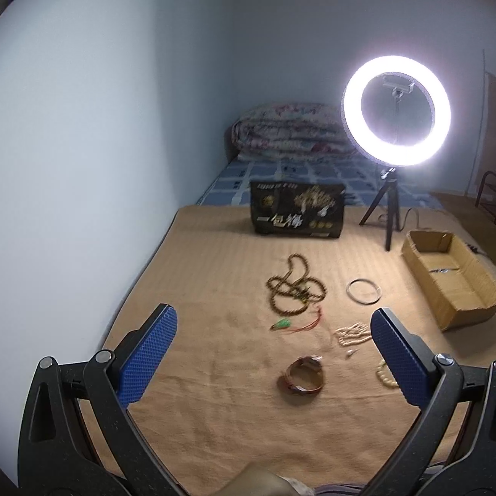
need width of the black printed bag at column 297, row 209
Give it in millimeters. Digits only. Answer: 136
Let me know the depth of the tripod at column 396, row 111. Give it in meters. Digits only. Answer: 0.413
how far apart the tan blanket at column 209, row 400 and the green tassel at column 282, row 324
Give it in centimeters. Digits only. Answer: 17.6
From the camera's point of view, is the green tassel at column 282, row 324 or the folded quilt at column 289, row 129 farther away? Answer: folded quilt
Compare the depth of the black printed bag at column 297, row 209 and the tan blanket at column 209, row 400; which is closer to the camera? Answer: tan blanket
